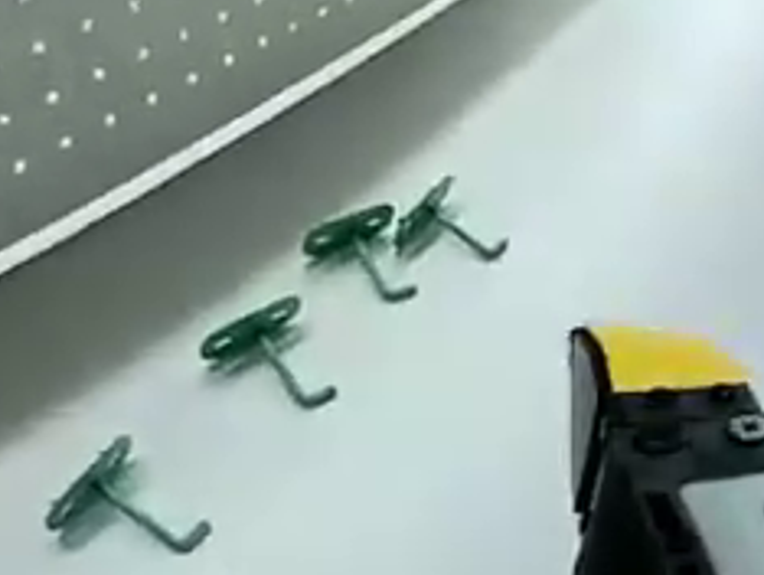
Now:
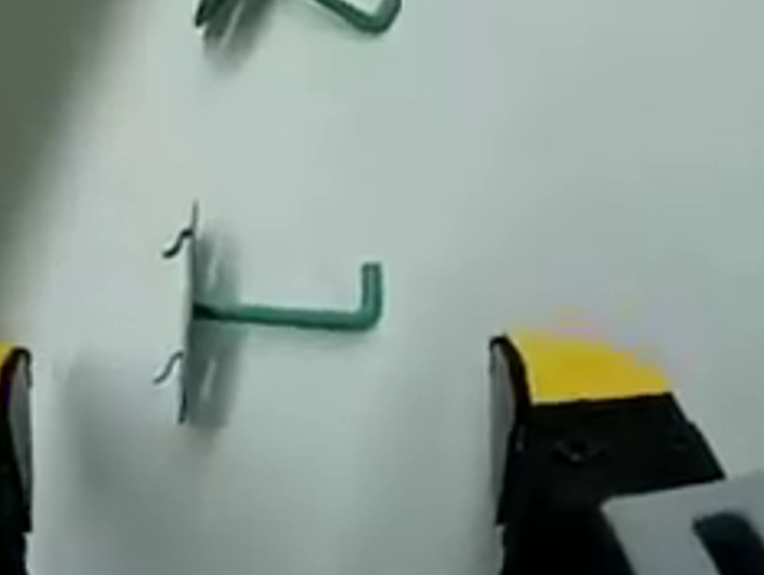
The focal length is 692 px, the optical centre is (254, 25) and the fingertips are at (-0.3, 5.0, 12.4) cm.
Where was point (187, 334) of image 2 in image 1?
[82, 493]
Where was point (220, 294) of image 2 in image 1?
[117, 489]
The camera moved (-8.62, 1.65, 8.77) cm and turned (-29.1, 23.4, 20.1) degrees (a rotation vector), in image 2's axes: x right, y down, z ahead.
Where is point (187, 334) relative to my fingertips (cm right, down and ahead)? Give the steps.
In image 1: (82, 493)
Lens distortion: too large to triangulate
Depth by eye ≈ 13.0 cm
Right of the camera ≈ -1.4 cm
Down from the camera ≈ 6.3 cm
From the fingertips = (right, down, depth) - fingertips = (-1.4, 6.3, 13.0) - (-0.3, 5.0, 12.4) = (-1.1, 1.3, 0.6) cm
Between the fingers? maybe
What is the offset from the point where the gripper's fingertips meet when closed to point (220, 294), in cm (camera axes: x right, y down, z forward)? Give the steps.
In image 1: (117, 489)
Lens distortion: too large to triangulate
Depth by eye ≈ 14.2 cm
Right of the camera ≈ -0.7 cm
Down from the camera ≈ 5.8 cm
From the fingertips = (right, down, depth) - fingertips = (-0.7, 5.8, 14.2) - (-0.3, 5.0, 12.4) = (-0.4, 0.8, 1.8) cm
Between the fingers? no
